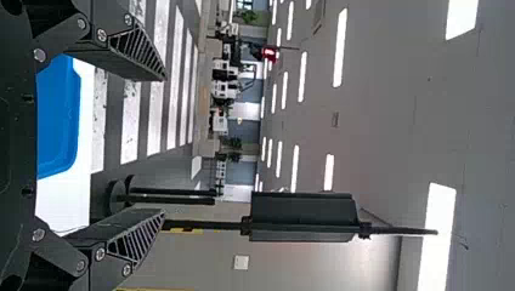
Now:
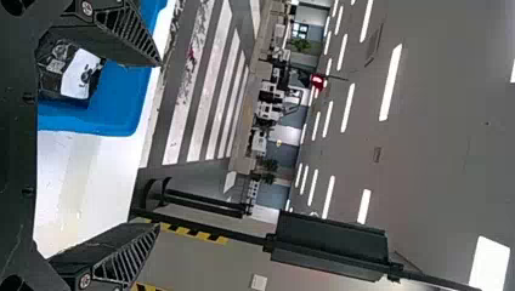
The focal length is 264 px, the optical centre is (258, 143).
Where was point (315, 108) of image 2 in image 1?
[270, 81]
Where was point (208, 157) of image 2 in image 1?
[169, 146]
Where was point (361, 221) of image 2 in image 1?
[328, 187]
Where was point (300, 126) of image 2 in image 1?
[258, 101]
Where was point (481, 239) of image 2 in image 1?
[432, 185]
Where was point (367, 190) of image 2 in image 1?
[330, 156]
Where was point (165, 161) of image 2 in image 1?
[124, 160]
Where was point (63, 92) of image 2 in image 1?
out of view
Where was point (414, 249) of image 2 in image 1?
[378, 203]
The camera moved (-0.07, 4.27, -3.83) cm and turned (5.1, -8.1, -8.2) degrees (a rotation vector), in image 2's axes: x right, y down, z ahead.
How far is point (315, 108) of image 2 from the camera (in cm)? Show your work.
Match in image 1: (270, 81)
Lens distortion: small
With the camera's turn undone = (270, 81) rotated by (-5.1, 8.1, 8.2) degrees = (314, 109)
Parallax in x = 314 - 315 = -1 px, too small to triangulate
Depth ≈ 885.9 cm
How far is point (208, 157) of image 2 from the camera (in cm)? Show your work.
Match in image 1: (169, 146)
Lens distortion: small
With the camera's turn undone = (169, 146) rotated by (-5.1, 8.1, 8.2) degrees = (207, 159)
Parallax in y = 159 - 157 = 2 px, too small to triangulate
Depth ≈ 394.0 cm
